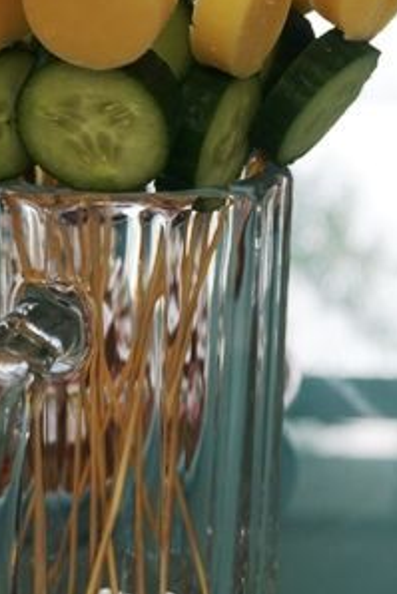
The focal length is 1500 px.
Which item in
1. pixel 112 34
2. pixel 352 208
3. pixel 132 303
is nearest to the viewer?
pixel 112 34

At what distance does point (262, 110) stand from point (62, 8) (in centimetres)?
9

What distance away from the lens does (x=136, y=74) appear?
48 centimetres

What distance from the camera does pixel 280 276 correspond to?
56 cm

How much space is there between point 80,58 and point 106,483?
0.53 feet

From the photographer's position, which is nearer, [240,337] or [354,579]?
[240,337]

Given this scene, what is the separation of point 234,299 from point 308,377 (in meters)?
0.38

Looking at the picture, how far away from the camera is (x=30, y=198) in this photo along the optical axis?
0.51m

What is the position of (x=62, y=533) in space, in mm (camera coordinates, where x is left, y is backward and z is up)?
(50, -551, -86)

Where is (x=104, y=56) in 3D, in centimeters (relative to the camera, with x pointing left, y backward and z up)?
(3, -45, 7)

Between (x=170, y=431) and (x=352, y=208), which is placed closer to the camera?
(x=170, y=431)

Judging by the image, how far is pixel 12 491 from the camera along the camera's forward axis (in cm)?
50

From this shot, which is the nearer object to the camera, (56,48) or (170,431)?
(56,48)

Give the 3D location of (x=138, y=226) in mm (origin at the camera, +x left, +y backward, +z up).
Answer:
(21, -513, 24)

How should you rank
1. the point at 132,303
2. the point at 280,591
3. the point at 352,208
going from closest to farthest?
the point at 132,303 → the point at 280,591 → the point at 352,208

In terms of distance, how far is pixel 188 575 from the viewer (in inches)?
22.3

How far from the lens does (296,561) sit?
2.33 feet

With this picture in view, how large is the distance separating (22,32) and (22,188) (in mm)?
53

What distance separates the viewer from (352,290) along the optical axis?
1.08 meters

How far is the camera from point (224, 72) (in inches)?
19.3

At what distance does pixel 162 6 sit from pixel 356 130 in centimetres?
114

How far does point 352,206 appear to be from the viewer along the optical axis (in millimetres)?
1293

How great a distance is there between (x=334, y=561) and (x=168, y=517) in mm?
178
